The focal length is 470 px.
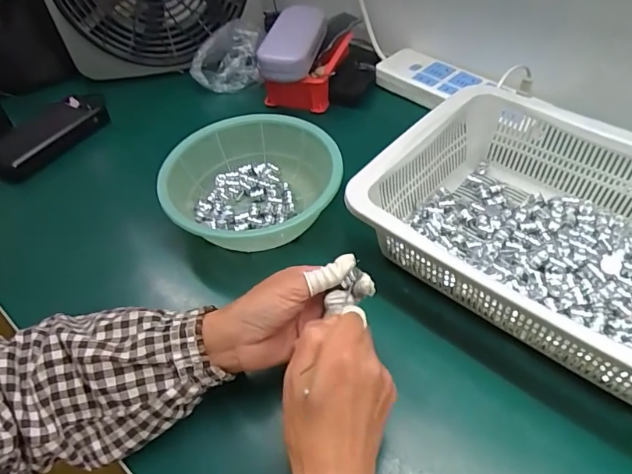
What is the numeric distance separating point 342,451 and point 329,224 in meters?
0.25

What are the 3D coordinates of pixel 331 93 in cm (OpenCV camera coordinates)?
(2.3, -20.7, 67.5)

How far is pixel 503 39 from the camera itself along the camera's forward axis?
67.0 centimetres

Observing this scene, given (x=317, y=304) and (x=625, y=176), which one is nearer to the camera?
(x=317, y=304)

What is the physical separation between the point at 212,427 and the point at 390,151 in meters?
0.29

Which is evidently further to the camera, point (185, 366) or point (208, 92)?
point (208, 92)

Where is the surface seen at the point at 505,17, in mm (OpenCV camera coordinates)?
(260, -302, 641)

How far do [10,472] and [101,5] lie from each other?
632mm

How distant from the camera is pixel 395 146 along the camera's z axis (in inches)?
17.79

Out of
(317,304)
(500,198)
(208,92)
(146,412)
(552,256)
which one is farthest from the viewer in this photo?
(208,92)

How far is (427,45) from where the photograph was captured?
762 mm

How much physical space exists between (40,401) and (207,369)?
123mm

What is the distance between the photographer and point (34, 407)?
341 millimetres

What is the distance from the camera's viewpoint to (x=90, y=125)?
661 millimetres

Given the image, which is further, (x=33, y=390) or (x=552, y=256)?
(x=552, y=256)

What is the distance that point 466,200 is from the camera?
19.88 inches

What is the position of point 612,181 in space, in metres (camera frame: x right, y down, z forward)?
(0.300, -0.056, 0.471)

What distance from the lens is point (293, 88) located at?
65.5 centimetres

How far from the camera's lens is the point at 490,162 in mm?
539

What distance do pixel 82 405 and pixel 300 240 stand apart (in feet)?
0.80

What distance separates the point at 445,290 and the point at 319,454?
207mm

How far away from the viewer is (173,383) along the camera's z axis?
1.127 ft

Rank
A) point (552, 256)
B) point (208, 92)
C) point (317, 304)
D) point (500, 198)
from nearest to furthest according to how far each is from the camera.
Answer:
point (317, 304) → point (552, 256) → point (500, 198) → point (208, 92)
